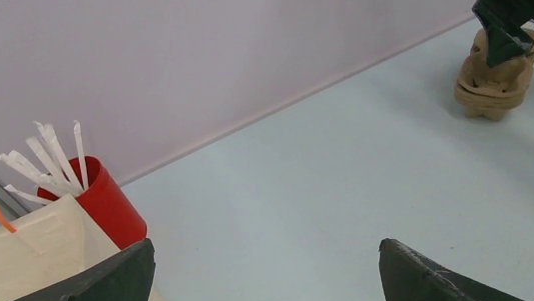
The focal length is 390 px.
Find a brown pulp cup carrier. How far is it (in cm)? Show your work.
Pixel: (488, 92)
Edges: (464, 61), (529, 83)
Size in pixels = sqrt((529 - 464)^2 + (83 - 61)^2) = 69 px
True size: about 10.7 cm
Depth = focal length * true size / size in pixels = 390 * 10.7 / 69 = 60.5 cm
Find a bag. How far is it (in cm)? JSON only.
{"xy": [56, 242], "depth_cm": 38.7}
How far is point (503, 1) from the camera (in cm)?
52.0
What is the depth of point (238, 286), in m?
0.569
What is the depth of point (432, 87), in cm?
76.2
